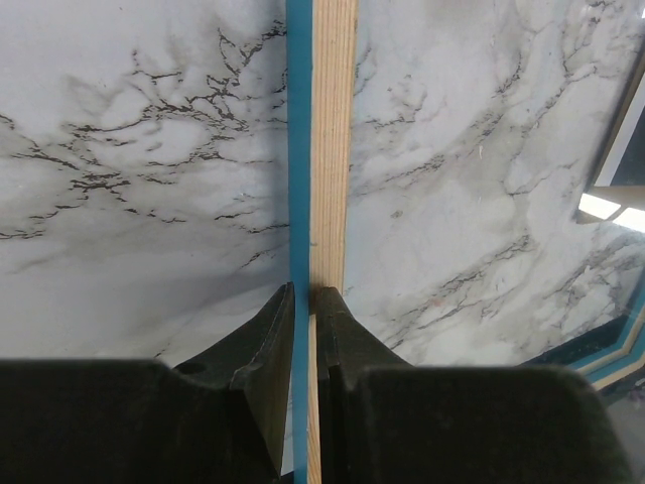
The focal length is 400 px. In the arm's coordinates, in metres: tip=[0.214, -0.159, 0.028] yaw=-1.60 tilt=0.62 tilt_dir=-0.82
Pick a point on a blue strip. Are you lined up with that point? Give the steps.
Blue strip: pixel (300, 106)
Going straight down, the gripper lands at: (289, 275)
Error right in the picture: about 0.003 m
Error up in the picture: about 0.067 m
Picture right, in the arm's axes = (cos(yaw), sin(yaw)) = (cos(-1.60), sin(-1.60)) = (-0.029, -1.000)
Picture up, in the arm's axes = (-sin(yaw), cos(yaw)) = (1.000, -0.029)
Move = error right * picture right + error up * picture up = 0.003 * (-0.029, -1.000) + 0.067 * (1.000, -0.029) = (0.067, -0.005) m
New position = tip + move = (0.214, -0.159) + (0.067, -0.005) = (0.281, -0.164) m
Distance to move = sqrt(0.067^2 + (-0.005)^2) = 0.067 m
Lined up (within 0.02 m)? 0.067 >= 0.02, so no
